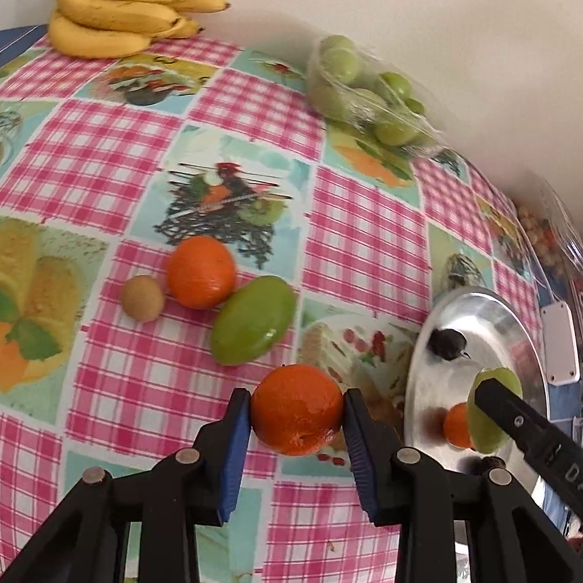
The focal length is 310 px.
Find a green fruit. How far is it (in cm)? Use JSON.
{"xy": [259, 313], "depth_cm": 16.0}
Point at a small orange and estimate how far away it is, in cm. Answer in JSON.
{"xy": [296, 407], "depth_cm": 10.4}
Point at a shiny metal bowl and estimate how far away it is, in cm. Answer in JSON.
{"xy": [498, 340], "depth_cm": 27.6}
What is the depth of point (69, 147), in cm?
16.9
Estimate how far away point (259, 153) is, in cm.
23.2
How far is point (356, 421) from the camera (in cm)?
9.3
